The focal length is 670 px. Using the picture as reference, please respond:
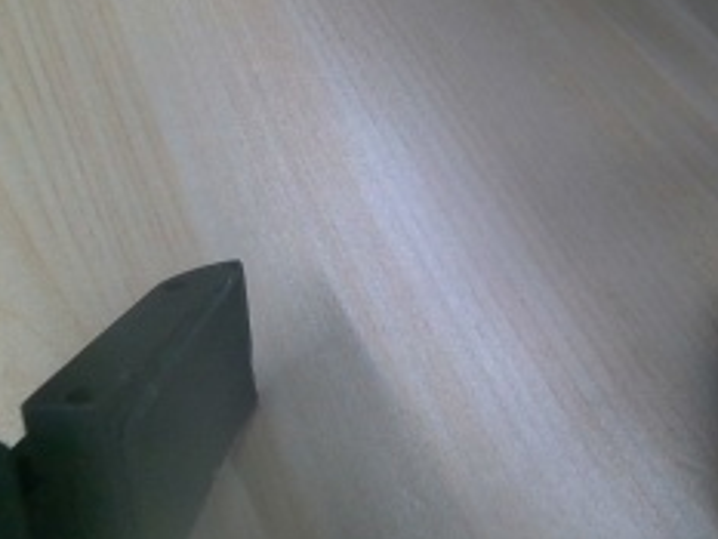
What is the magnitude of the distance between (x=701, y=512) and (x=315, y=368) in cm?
6.0

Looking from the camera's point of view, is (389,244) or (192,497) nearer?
(192,497)

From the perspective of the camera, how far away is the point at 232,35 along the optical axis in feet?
0.478

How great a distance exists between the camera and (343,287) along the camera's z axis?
0.113 meters

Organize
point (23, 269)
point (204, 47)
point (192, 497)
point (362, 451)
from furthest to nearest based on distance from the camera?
point (204, 47) → point (23, 269) → point (362, 451) → point (192, 497)

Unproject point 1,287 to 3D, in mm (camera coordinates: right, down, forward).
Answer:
(-60, 3, 123)

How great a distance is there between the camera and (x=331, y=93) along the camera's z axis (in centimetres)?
13.4

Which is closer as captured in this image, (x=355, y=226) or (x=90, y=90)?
(x=355, y=226)

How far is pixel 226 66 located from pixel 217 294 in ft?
0.241

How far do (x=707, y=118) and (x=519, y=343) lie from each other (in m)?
0.059

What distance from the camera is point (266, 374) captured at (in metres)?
0.108

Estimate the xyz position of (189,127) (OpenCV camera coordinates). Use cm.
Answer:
(-3.2, -2.8, 13.5)

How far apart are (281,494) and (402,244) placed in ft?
0.145

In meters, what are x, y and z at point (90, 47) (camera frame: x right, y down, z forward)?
(-0.056, -0.047, 0.149)

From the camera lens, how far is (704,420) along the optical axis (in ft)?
0.308

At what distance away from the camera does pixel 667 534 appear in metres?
0.088

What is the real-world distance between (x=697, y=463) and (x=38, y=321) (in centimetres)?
10.6

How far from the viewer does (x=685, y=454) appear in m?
0.092

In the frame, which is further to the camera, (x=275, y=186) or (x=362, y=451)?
(x=275, y=186)

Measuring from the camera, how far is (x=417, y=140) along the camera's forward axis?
0.413 feet

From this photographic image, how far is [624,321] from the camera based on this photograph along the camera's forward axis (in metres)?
0.103

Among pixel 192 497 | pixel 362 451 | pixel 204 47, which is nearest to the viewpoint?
pixel 192 497

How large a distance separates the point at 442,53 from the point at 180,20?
58mm
